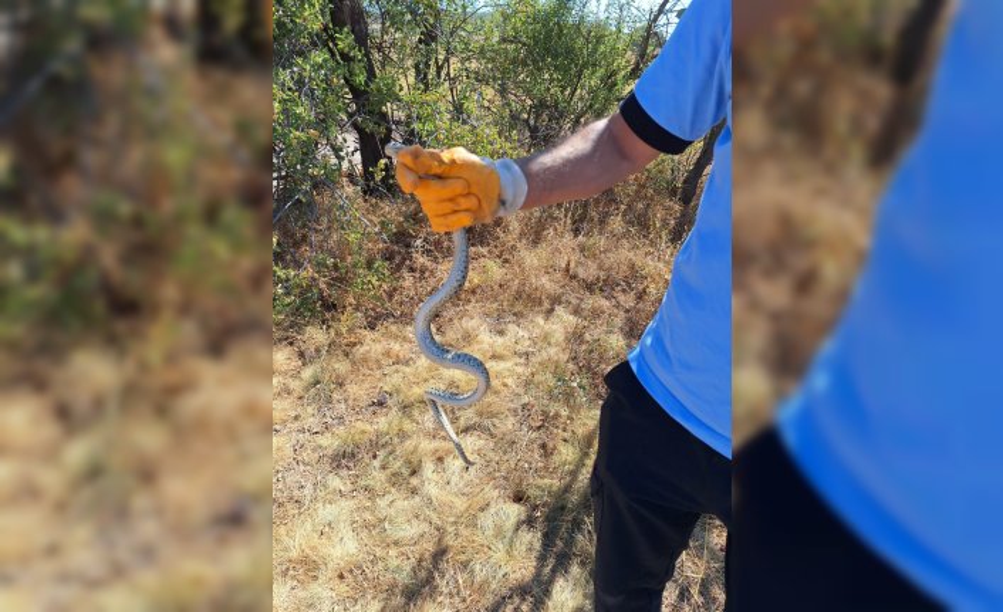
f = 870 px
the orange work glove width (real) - 0.13 m
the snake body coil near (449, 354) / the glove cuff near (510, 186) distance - 0.45 m
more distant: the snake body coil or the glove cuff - the snake body coil
